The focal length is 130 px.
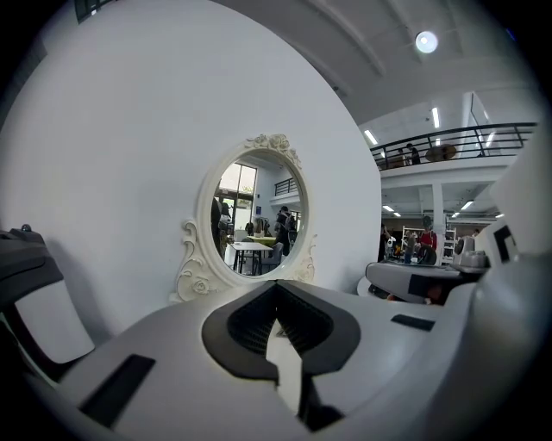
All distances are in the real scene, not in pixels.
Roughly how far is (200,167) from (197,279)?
14.95 inches

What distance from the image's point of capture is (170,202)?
341 mm

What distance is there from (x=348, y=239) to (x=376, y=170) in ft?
3.701

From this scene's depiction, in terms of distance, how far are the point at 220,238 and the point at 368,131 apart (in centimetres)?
544.5

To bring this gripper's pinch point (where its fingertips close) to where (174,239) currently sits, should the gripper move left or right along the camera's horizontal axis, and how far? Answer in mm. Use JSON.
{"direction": "left", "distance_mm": 318}

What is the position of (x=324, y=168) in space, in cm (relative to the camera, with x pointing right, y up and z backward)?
(30.8, 30.6, -71.7)

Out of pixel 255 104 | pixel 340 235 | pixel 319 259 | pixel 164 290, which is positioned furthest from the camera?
pixel 340 235

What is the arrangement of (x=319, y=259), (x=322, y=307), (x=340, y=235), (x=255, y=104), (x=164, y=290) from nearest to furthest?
(x=322, y=307), (x=164, y=290), (x=255, y=104), (x=319, y=259), (x=340, y=235)

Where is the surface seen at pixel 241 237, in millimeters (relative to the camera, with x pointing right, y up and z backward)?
(-124, -71, -504)

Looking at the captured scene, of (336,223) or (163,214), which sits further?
(336,223)

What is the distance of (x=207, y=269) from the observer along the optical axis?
0.403 meters

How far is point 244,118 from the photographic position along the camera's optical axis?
17.62 inches

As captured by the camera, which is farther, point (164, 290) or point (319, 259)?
point (319, 259)

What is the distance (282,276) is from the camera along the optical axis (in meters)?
0.568

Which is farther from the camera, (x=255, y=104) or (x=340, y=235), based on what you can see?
(x=340, y=235)

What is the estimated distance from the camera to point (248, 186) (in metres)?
0.512

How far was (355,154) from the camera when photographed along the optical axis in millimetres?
969

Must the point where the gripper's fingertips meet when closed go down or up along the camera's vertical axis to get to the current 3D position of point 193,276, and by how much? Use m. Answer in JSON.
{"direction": "down", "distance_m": 0.138}

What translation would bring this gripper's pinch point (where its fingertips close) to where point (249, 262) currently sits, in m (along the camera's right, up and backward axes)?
(-0.105, -0.125, -0.410)

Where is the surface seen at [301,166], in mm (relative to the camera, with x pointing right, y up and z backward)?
(140, 261, -606)

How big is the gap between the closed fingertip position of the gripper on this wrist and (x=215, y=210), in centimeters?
39.8

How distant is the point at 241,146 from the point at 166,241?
42.0 cm

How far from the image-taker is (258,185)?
0.536 m

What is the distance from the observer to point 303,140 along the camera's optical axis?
621 millimetres

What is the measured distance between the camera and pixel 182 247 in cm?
36.7

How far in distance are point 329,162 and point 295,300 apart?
0.850m

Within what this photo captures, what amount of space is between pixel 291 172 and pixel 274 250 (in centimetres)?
37.6
